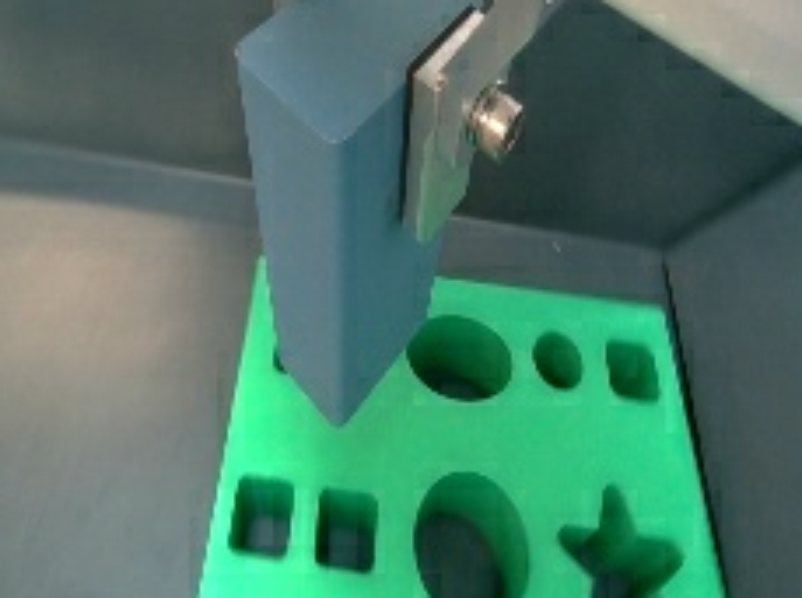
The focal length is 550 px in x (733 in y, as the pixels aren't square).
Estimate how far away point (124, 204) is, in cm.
39.1
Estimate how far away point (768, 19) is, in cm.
6.1
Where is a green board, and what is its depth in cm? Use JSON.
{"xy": [513, 519], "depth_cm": 26.1}
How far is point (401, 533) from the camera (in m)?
0.250
